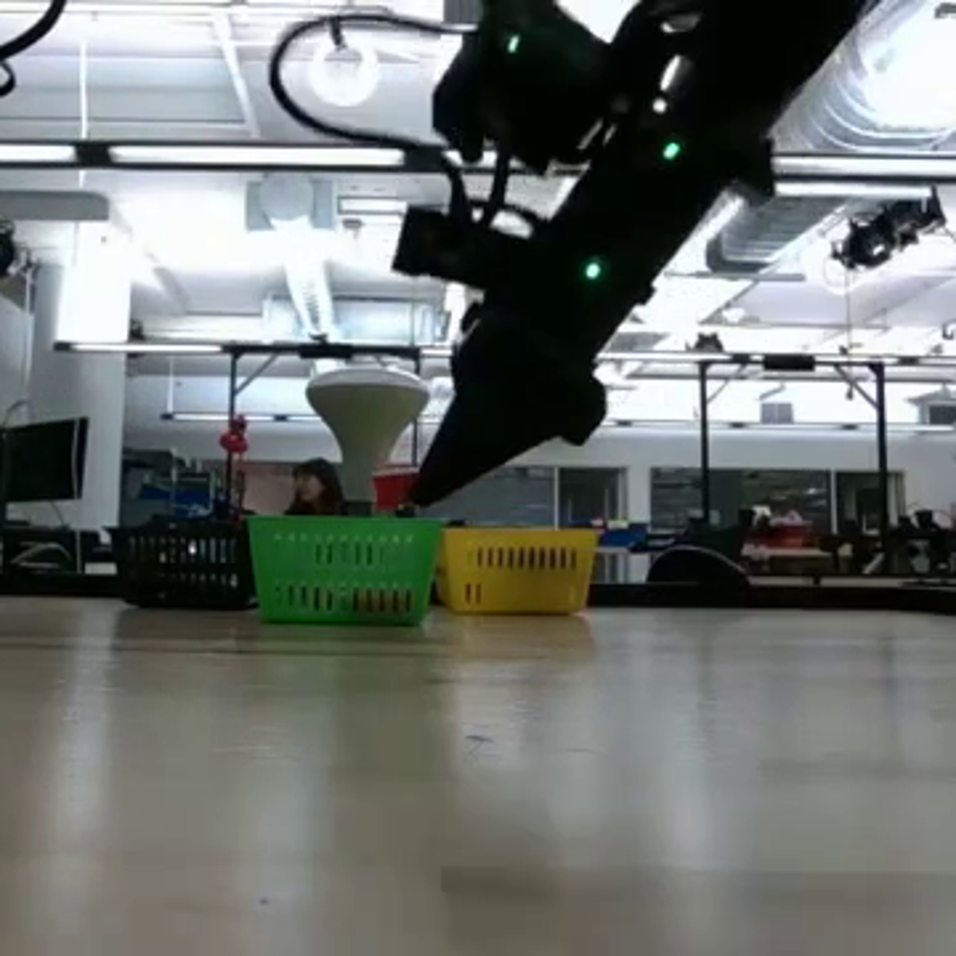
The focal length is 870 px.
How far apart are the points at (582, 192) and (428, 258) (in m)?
0.078
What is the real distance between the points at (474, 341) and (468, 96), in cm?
13.3
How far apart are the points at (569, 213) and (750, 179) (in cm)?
7.6
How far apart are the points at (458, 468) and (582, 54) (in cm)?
19.2
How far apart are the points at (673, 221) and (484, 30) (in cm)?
11.7
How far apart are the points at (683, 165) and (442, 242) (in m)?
0.107
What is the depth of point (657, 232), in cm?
37.9
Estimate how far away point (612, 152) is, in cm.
38.1
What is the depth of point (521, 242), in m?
0.390
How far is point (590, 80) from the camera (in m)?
0.374
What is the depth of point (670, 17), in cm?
36.5
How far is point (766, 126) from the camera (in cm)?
40.7
